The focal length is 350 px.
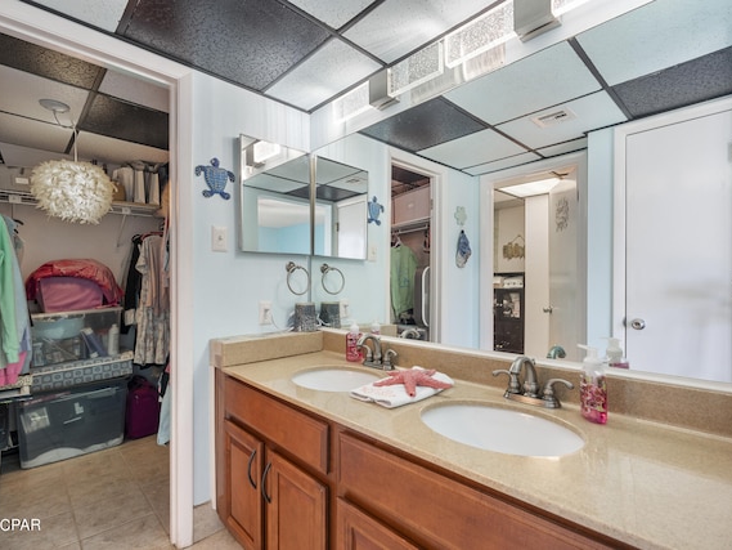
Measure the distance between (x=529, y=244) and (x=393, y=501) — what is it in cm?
88

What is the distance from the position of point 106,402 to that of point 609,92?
131 inches

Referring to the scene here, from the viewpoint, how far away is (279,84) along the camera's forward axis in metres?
1.77

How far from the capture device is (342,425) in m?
0.98

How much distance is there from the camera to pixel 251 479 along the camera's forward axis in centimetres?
134

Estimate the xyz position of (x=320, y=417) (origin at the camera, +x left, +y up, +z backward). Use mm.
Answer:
(135, -426, -1049)

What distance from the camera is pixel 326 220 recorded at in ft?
6.68

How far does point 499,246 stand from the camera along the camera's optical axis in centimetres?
127

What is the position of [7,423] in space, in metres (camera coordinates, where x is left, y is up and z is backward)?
(2.20, -0.91, -2.12)

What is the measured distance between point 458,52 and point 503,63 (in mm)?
223

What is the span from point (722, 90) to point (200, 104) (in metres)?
1.84

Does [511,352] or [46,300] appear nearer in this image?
[511,352]

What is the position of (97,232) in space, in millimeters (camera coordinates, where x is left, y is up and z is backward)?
(2207, 347, -2851)

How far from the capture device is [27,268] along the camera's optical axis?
2588mm

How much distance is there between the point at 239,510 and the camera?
143 cm

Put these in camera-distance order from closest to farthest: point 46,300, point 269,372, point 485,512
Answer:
point 485,512
point 269,372
point 46,300

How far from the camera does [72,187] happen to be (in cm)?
204

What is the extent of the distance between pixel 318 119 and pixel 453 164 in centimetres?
96

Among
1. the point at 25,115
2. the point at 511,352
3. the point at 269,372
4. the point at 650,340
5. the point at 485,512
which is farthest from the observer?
the point at 25,115

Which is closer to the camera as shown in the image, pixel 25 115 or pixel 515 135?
pixel 515 135

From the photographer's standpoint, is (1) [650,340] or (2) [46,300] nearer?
(1) [650,340]

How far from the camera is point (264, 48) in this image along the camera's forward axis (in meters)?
1.48

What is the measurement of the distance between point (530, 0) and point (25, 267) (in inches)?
137
